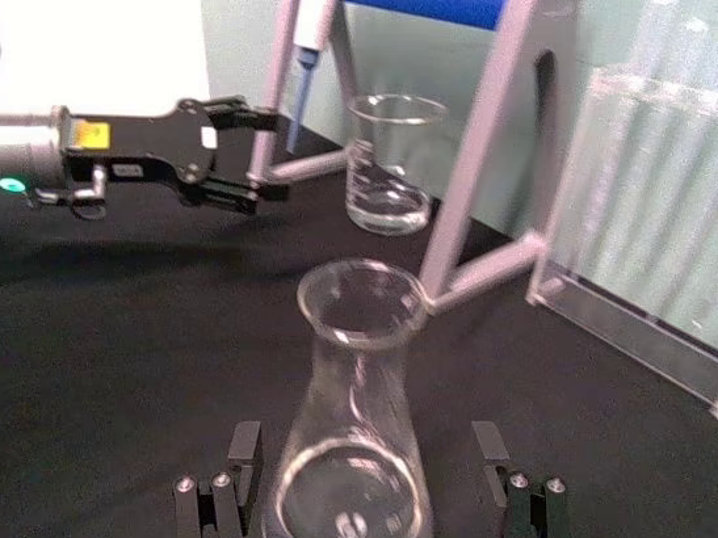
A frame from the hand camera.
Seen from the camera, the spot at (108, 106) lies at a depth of 96.2 cm.
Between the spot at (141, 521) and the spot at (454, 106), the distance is 46.4 cm.
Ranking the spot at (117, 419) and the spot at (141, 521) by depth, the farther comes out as the spot at (117, 419).
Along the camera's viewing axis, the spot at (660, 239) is 41.0 cm out.
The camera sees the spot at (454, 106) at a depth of 54.4 cm.
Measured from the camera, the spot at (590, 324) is 40.6 cm away.
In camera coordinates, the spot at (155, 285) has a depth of 42.5 cm.
